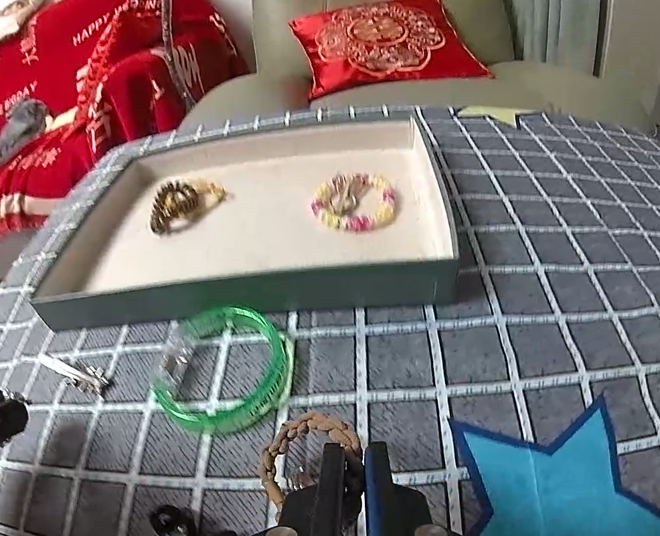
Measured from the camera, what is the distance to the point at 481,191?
0.318m

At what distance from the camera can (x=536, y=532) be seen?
0.423 ft

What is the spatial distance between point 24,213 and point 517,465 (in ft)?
4.165

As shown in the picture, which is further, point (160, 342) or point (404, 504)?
point (160, 342)

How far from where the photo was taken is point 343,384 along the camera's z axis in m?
0.199

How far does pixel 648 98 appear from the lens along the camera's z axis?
958 millimetres

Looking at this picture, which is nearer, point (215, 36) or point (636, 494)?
point (636, 494)

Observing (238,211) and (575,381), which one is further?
(238,211)

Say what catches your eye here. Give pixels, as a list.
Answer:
- braided tan cord bracelet (295,439)

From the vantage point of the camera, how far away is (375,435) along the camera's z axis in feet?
0.576

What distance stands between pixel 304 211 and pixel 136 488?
221mm

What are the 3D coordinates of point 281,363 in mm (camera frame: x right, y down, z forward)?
(-25, 47, 202)

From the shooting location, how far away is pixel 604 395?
17.1 centimetres

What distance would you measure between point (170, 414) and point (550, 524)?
0.187m

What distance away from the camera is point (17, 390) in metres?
0.227

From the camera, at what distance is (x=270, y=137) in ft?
1.248

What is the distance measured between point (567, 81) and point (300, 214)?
2.718ft

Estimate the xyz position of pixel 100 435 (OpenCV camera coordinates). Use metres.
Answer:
(-0.132, 0.087, 0.193)
